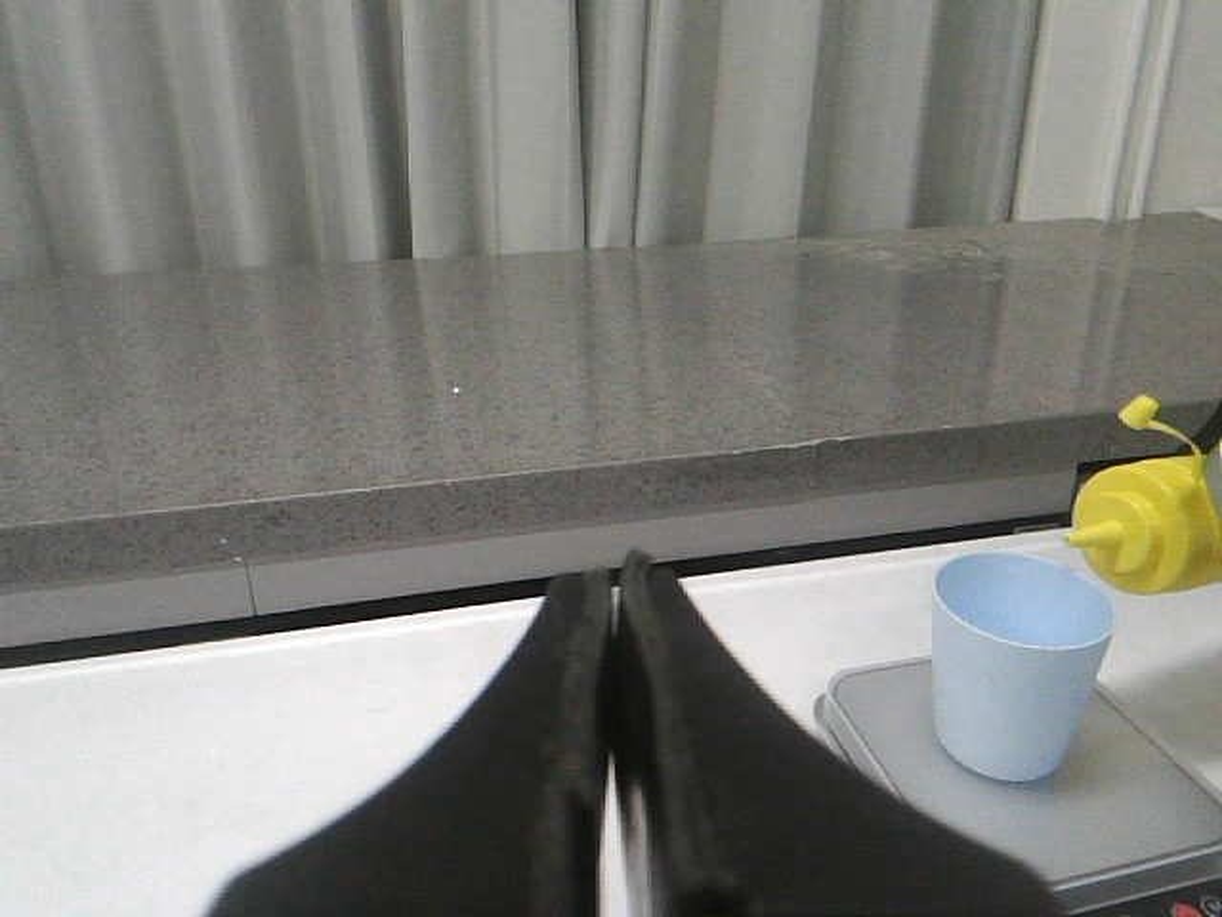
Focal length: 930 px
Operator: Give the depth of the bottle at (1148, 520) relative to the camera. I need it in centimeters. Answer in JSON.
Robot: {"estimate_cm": 42.0}
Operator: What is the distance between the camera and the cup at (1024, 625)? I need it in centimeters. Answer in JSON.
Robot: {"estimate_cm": 44.7}
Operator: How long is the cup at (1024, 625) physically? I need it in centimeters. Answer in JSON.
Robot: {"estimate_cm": 10.0}
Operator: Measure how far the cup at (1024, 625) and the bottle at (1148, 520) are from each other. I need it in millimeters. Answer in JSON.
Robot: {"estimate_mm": 73}
